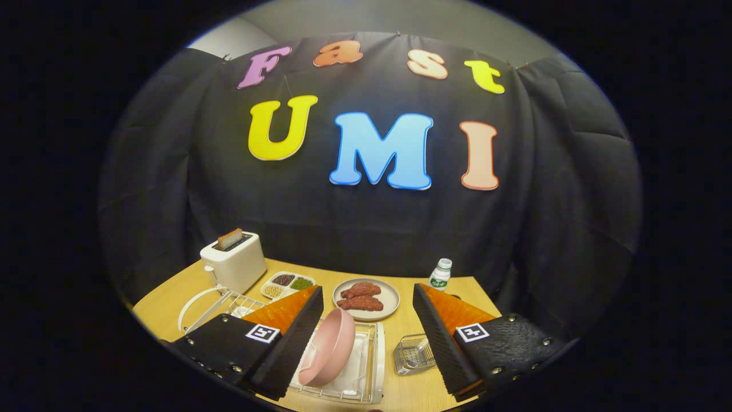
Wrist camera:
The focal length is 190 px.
Which is the closer of the two, the white toaster at (x=233, y=262) or the spot at pixel (x=293, y=300)? -> spot at pixel (x=293, y=300)
How far from the camera would you say the spot at pixel (x=389, y=151) is (cm)? Number only. -> 62.6
distance from camera to the small bottle at (x=439, y=273) (cm)? Number only. -> 43.2
What's nearer the camera in this picture, the spot at pixel (x=291, y=167) or the spot at pixel (x=222, y=279)? -> spot at pixel (x=222, y=279)
How far would I have to move to get from the small bottle at (x=439, y=273) to the white toaster at (x=233, y=262) in a straight line (cm)? Number only. -> 56.7
